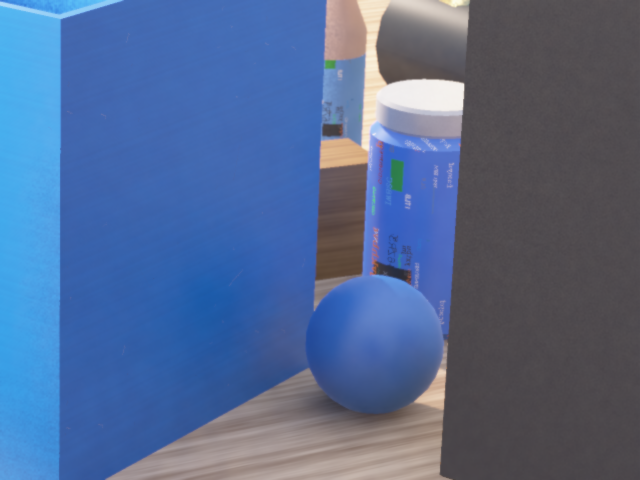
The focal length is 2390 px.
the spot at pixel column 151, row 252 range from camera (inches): 42.1
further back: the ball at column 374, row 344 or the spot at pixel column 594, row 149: ball at column 374, row 344
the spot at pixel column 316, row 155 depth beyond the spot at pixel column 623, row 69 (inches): 13.8
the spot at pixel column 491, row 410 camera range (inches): 34.9
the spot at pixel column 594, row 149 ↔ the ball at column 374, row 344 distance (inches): 12.0
